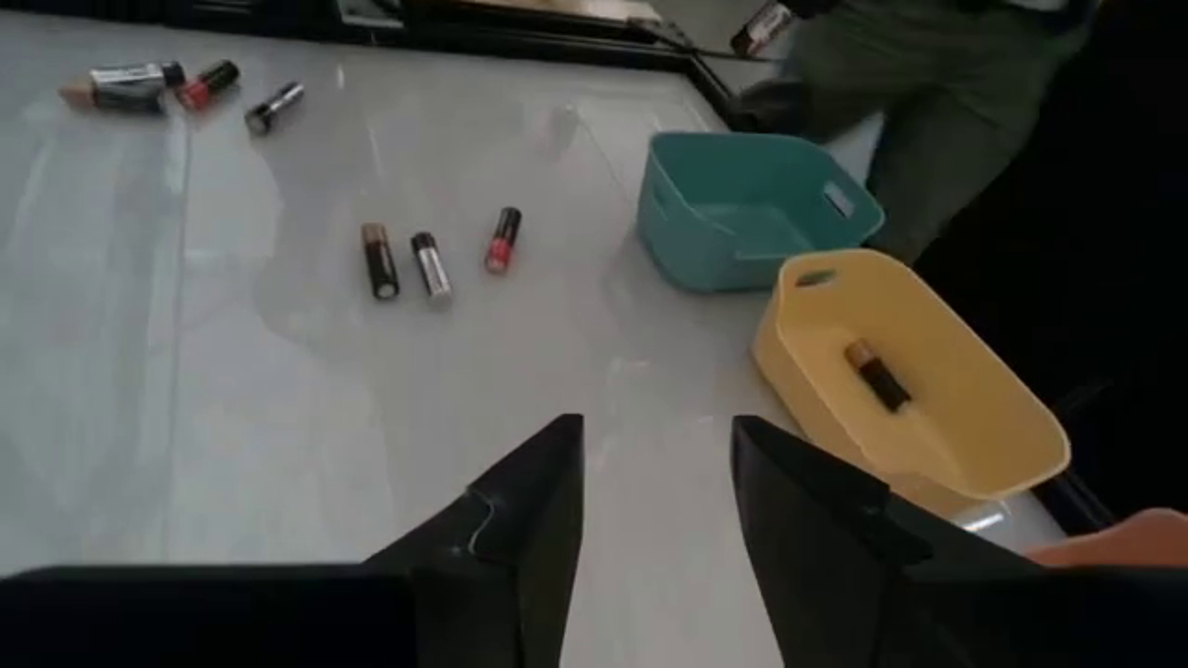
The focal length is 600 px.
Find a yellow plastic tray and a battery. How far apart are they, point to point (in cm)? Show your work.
Yellow plastic tray: pixel (971, 444), depth ≈ 33.1 cm
Battery: pixel (377, 251), depth ≈ 32.6 cm
Difference across the image ≈ 34.4 cm
Depth difference = 33.1 − 32.6 = 0.5 cm
Distance = √(difference across the image² + depth difference²) = √(34.4² + 0.5²) = 34.4 cm
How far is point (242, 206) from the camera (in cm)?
33.9
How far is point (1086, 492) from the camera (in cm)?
33.5
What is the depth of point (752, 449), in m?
0.090
